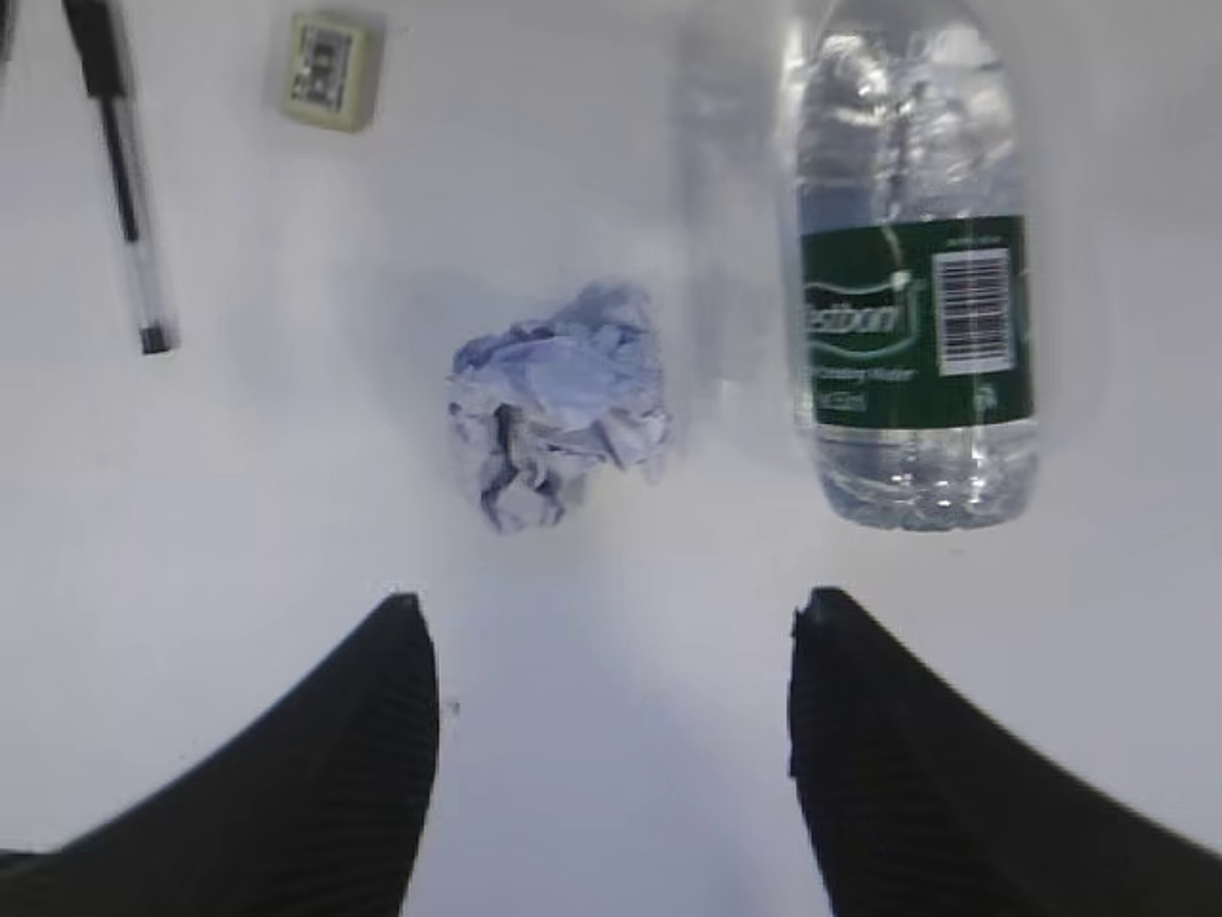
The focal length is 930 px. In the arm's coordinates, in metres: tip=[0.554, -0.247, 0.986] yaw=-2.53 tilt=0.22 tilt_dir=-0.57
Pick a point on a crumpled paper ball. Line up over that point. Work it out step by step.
Crumpled paper ball: at (558, 402)
Where the gripper would land: (640, 405)
Offset right in the image ≈ -0.020 m
Offset up in the image ≈ 0.004 m
Image right, in the arm's axes = (cos(yaw), sin(yaw)) = (cos(-2.53), sin(-2.53)) = (-0.819, -0.574)
Image up, in the arm's axes = (-sin(yaw), cos(yaw)) = (0.574, -0.819)
Move = offset right × image right + offset up × image up = -0.020 × (-0.819, -0.574) + 0.004 × (0.574, -0.819) = (0.019, 0.008) m
Target = tip + move = (0.554, -0.247) + (0.019, 0.008) = (0.573, -0.239) m
Length of the move = √(0.019² + 0.008²) = 0.021 m
Lined up before moving (within 0.02 m)? 0.021 ≥ 0.02, so no
